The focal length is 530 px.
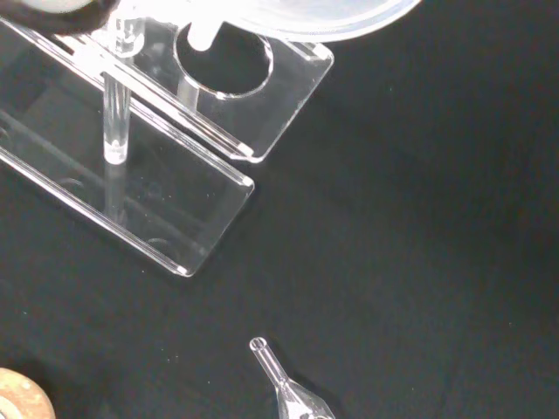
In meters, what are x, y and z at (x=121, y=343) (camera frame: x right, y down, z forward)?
(-0.109, 0.091, 0.366)

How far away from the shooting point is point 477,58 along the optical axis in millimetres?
561

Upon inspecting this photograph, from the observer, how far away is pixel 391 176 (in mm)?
478

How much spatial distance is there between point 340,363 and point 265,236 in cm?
11.2

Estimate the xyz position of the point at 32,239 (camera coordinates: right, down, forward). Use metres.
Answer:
(-0.172, 0.020, 0.372)

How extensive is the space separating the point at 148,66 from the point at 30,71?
16.7 cm

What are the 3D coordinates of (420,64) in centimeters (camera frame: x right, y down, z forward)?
(13.8, -14.6, 53.5)

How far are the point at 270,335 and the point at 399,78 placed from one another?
0.923 feet

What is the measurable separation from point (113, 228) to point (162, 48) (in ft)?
0.483

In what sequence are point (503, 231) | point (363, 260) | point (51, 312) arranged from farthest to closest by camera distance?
1. point (503, 231)
2. point (363, 260)
3. point (51, 312)

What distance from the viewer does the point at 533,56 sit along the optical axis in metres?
0.586

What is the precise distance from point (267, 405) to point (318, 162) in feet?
0.662

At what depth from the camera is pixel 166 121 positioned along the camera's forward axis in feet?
1.414

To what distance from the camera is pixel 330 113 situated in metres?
0.482

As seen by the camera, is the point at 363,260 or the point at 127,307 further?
the point at 363,260

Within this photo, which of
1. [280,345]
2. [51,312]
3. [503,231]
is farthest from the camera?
[503,231]

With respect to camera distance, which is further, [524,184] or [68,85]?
[524,184]

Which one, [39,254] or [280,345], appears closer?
[39,254]

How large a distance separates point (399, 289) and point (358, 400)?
0.096 meters

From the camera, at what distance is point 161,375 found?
0.366 meters

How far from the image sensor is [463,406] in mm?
423

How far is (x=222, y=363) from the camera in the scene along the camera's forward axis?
38.1 centimetres

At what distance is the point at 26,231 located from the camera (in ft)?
1.223
